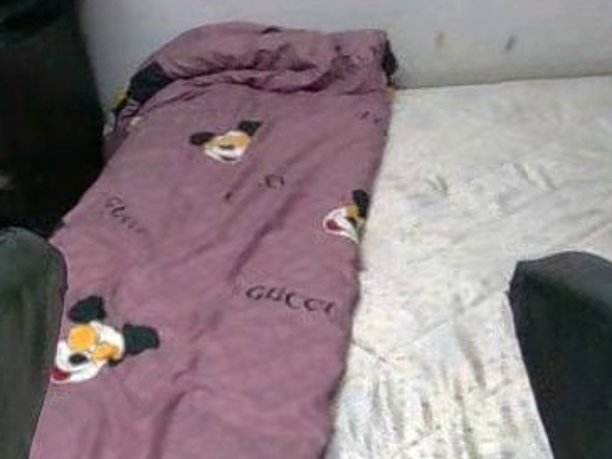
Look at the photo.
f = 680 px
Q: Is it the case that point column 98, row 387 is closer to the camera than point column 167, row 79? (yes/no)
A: Yes.
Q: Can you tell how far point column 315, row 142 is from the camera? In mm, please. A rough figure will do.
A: Point column 315, row 142 appears at a camera distance of 1056mm.
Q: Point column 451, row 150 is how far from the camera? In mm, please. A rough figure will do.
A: The camera sees point column 451, row 150 at a depth of 1064mm.
